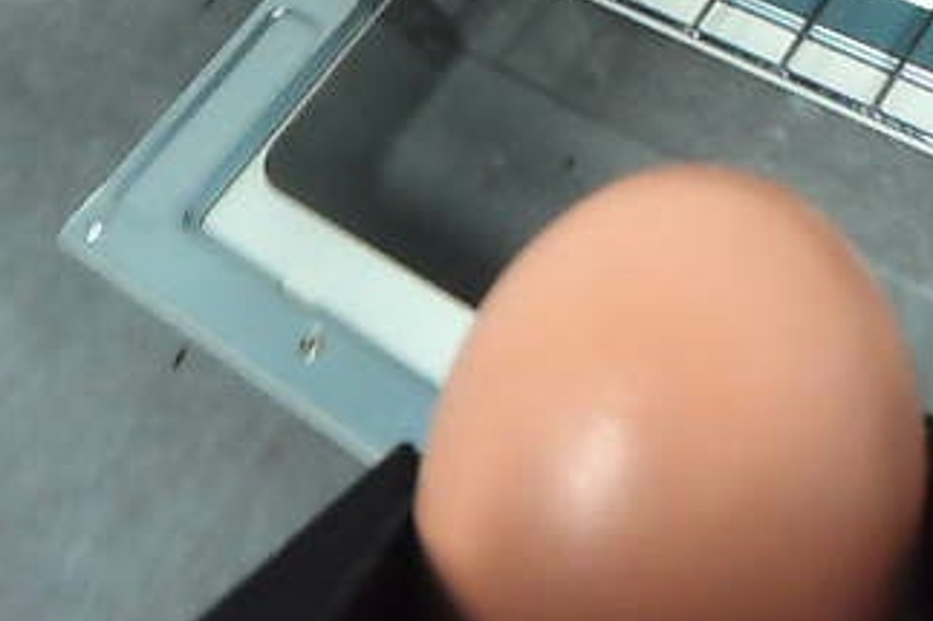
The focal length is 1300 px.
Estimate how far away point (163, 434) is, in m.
0.36
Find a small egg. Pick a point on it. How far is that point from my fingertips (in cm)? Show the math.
Where the fingertips would meet: pixel (671, 473), depth ≈ 12.3 cm
Small egg: pixel (668, 483), depth ≈ 9.1 cm
Forward = object depth − fingertip depth = 9.1 − 12.3 = -3.2 cm
Right of the fingertips ≈ 0.0 cm
Down from the fingertips ≈ -0.7 cm
Distance = √(forward² + right² + down²) = √((-3.2)² + 0.0² + (-0.7)²) = 3.3 cm
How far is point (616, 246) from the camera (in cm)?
10.3
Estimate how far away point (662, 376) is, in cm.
9.4
